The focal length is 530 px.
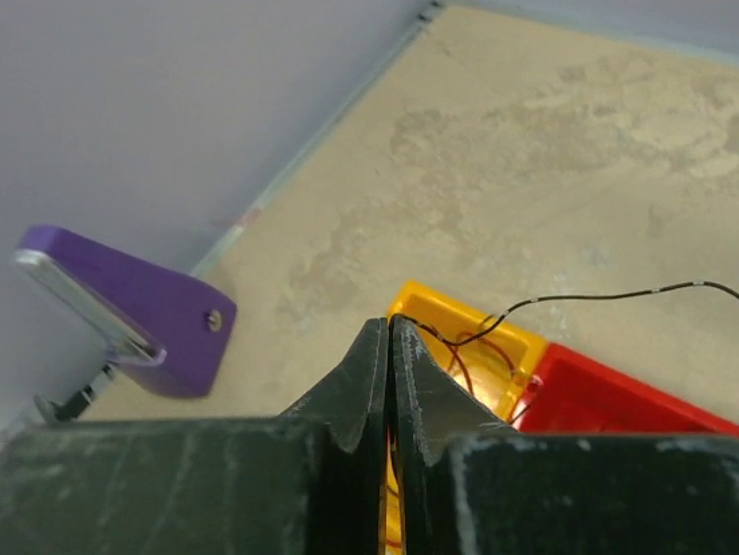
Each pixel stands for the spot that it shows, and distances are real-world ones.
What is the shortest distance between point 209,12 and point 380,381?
56.1 cm

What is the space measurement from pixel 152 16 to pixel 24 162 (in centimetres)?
18.1

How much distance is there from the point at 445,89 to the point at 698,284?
0.352 metres

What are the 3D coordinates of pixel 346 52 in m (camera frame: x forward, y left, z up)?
(0.692, 0.030, 0.297)

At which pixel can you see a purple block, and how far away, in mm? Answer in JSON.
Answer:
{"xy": [132, 309], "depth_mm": 460}

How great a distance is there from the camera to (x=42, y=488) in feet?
0.106

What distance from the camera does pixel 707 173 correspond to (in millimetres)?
446

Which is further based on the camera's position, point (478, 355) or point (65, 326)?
point (65, 326)

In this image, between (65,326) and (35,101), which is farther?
(65,326)

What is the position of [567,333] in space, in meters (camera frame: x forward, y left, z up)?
(0.429, -0.165, -0.046)

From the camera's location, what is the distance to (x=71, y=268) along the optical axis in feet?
1.374

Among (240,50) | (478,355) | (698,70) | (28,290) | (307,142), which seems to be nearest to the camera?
(478,355)

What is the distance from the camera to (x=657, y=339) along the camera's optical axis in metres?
0.399

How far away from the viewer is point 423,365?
0.105m

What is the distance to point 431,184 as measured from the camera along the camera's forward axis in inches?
21.82

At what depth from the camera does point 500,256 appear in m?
0.484

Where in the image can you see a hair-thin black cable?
(629, 295)

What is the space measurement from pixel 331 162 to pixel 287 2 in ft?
0.617

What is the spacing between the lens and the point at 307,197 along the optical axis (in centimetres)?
61.2
